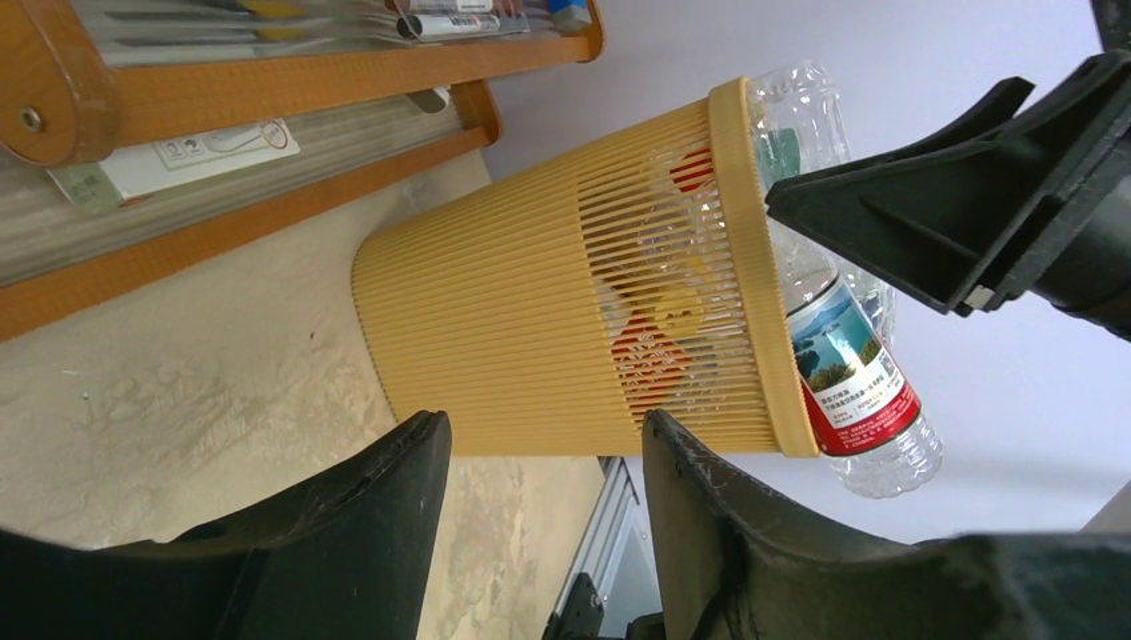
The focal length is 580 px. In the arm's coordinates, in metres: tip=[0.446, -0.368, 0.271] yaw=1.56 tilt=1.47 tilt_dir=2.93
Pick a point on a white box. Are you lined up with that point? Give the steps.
White box: pixel (143, 170)
Going straight down, the gripper lands at: (51, 508)
Offset right in the picture ~ -0.043 m (measured in the arm's xy plane; from this camera angle, the point appears right of the landing spot)
Offset up in the picture ~ 0.136 m
Picture right, in the arm's axes = (cos(yaw), sin(yaw)) = (cos(1.56), sin(1.56)) = (0.011, 1.000)
Picture up, in the arm's axes = (-sin(yaw), cos(yaw)) = (-1.000, 0.011)
Move = offset right * picture right + offset up * picture up = -0.043 * (0.011, 1.000) + 0.136 * (-1.000, 0.011) = (-0.136, -0.042) m
Goal = tip + move = (0.446, -0.368) + (-0.136, -0.042) = (0.310, -0.410) m
Length of the move = sqrt((-0.136)**2 + (-0.042)**2) = 0.142 m
Lined up (within 0.02 m)? 0.142 >= 0.02, so no
